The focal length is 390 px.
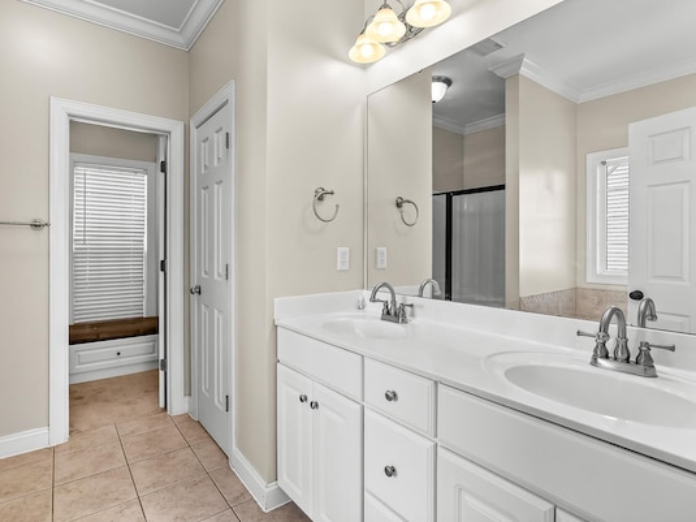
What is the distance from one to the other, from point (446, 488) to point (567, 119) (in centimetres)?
126

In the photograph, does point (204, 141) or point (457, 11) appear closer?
point (457, 11)

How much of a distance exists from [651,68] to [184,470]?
265 cm

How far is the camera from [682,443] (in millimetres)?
725

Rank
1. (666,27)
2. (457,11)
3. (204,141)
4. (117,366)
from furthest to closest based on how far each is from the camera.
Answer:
(117,366), (204,141), (457,11), (666,27)

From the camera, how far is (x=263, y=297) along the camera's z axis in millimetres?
1813

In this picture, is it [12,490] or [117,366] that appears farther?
[117,366]

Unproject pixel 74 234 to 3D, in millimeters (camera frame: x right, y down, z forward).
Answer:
(-2614, -250, 3628)

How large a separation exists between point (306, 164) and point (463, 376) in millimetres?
1272

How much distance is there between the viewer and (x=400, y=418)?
1205mm

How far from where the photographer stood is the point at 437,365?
116 cm

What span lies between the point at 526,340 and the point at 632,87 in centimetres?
89

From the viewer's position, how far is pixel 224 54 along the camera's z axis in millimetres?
2226

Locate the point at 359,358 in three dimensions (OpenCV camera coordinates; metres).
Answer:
(0.04, 0.34, 1.36)

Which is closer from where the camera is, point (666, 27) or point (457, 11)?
point (666, 27)

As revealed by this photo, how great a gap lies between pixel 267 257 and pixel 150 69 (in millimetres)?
1875

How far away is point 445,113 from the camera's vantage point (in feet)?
5.96

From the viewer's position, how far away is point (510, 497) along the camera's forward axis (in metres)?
0.92

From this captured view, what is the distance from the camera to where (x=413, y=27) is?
1.87m

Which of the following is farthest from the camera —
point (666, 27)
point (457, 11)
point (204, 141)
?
point (204, 141)

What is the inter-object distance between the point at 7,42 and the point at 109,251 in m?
2.07

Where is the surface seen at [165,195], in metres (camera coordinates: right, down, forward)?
(-1.33, -0.47, 2.79)

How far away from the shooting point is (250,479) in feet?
6.38
